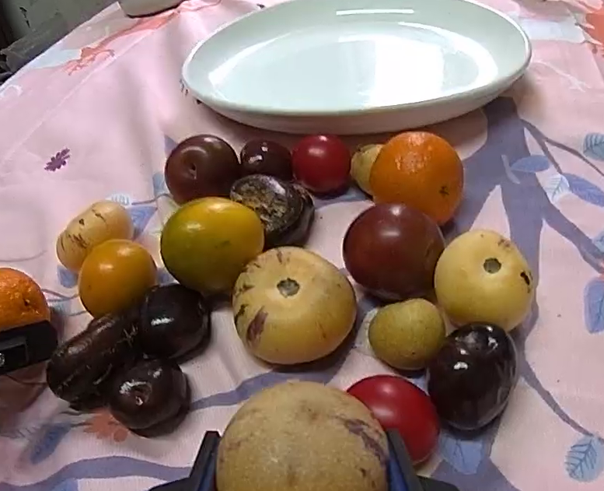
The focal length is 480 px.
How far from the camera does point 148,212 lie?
0.271 meters

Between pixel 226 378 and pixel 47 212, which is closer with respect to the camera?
pixel 226 378

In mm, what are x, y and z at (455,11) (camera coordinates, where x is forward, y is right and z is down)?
(375, 133, -213)

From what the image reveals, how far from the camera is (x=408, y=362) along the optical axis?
160mm

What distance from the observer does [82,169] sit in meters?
0.332

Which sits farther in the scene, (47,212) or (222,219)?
(47,212)

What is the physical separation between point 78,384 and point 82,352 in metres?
0.012

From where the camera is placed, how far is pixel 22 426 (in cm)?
16.4

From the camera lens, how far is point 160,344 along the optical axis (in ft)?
0.596

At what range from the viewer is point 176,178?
24.9cm

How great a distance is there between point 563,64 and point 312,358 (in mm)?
321

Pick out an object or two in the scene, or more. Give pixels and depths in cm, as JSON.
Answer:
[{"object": "white plate", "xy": [499, 80], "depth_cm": 25.3}, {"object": "speckled yellow fruit", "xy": [301, 465], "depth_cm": 9.2}]

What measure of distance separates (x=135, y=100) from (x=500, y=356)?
0.366 metres

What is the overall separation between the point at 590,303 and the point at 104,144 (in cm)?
34.3

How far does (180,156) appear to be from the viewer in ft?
0.814

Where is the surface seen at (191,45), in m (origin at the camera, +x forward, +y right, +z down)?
(0.454, -0.111, -0.209)

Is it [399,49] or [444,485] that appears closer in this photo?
[444,485]

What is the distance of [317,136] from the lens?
0.820 ft
